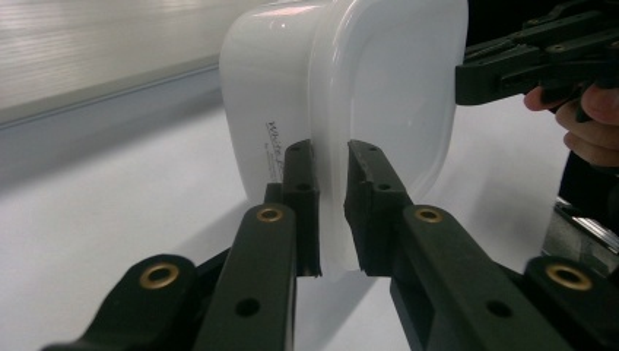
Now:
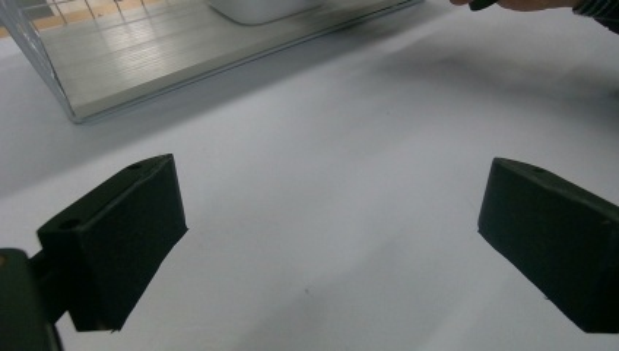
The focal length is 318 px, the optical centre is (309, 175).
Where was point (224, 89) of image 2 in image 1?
[4, 164]
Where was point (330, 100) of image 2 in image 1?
[177, 193]
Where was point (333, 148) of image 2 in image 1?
hidden
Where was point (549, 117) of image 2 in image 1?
hidden
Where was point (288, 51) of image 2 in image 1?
[129, 100]
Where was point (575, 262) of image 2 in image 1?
on the gripper
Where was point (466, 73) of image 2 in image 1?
hidden
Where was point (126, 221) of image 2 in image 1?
on the gripper
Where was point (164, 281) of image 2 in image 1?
out of view
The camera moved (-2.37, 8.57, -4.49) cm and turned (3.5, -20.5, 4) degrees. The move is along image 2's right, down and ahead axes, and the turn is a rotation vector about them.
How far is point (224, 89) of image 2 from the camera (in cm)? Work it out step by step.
In image 1: (4, 164)
Lens distortion: small
Corrected for the turn = (4, 164) rotated by (-3.5, 20.5, -4) degrees = (172, 197)
Parallax in y = 197 − 89 = 108 px
Pixels from centre = 197 − 175 = 22 px
Depth = (focal length × move down − pixels from centre × move ahead) / parallax = (318 × 8.57 − 22 × (-4.49)) / 108 = (2725.26 − (-98.78)) / 108 = 2824.04 / 108 = 26.1 cm
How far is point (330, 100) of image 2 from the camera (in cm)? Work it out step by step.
In image 1: (177, 193)
Lens distortion: small
Corrected for the turn = (177, 193) rotated by (-3.5, 20.5, -4) degrees = (299, 215)
Parallax in y = 215 − 100 = 115 px
Pixels from centre = 215 − 175 = 40 px
Depth = (focal length × move down − pixels from centre × move ahead) / parallax = (318 × 8.57 − 40 × (-4.49)) / 115 = (2725.26 − (-179.6)) / 115 = 2904.86 / 115 = 25.3 cm
